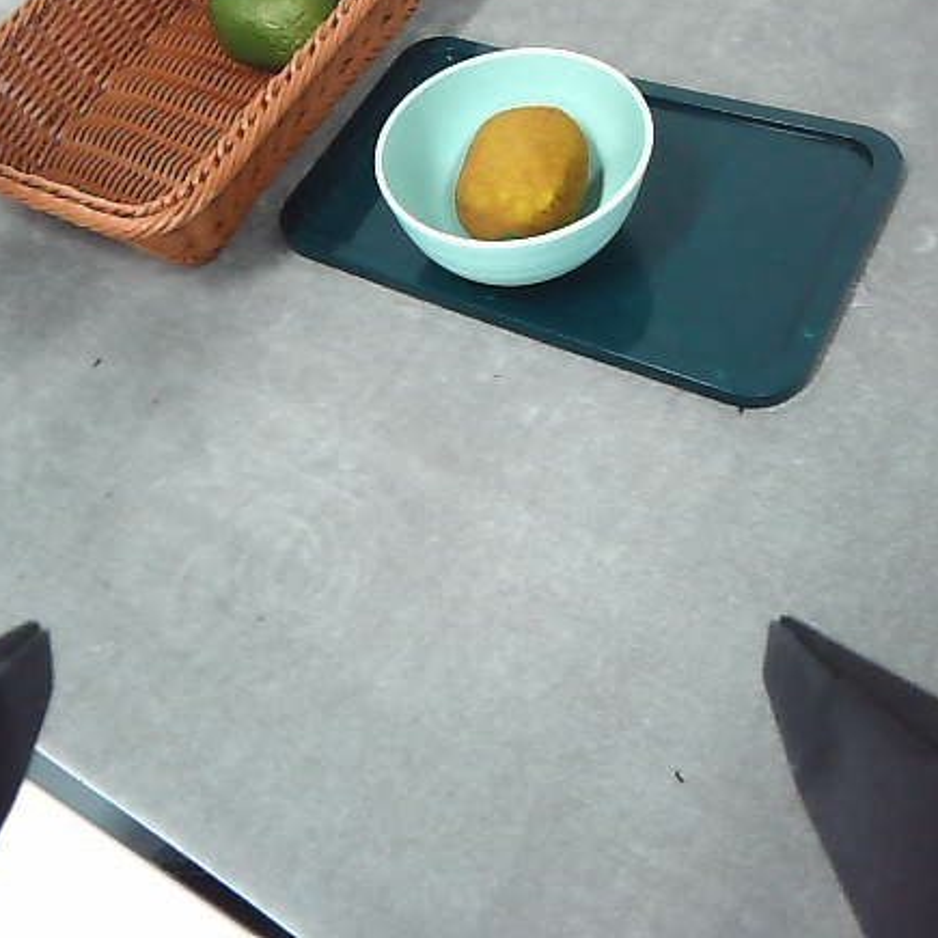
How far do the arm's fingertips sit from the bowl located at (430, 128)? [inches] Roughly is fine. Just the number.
14
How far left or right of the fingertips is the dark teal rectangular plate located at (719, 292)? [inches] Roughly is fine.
5 right
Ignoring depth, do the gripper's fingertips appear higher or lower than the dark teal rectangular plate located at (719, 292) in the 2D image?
lower
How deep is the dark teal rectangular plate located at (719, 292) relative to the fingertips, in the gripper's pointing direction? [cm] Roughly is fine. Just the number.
31
